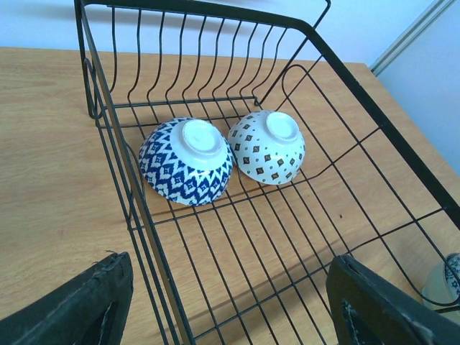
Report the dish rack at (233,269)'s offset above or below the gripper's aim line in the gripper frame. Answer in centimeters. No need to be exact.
It's 17 centimeters down in the gripper's frame.
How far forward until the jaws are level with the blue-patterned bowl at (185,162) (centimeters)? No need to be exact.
Looks like 20 centimeters.
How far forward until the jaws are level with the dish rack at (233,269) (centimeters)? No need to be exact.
Looks like 17 centimeters.
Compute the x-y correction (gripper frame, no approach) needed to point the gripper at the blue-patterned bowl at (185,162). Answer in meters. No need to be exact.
You'd move 0.05 meters left and 0.05 meters down.
